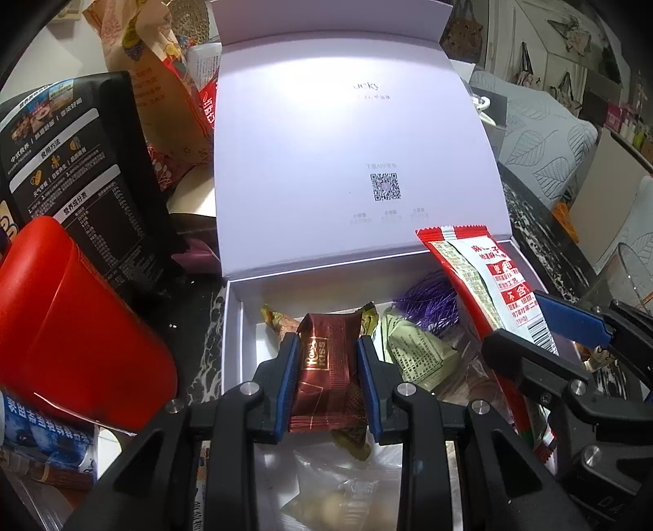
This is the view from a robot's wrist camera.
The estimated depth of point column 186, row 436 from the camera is 0.056 metres.
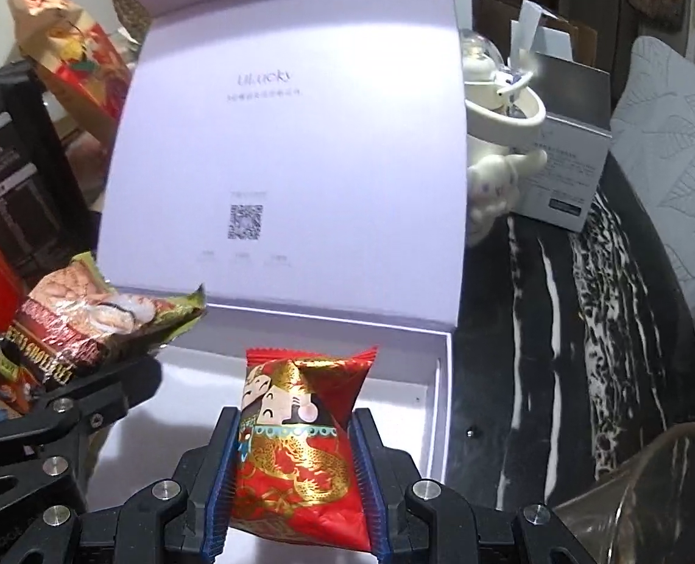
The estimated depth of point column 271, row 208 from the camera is 0.189 metres.
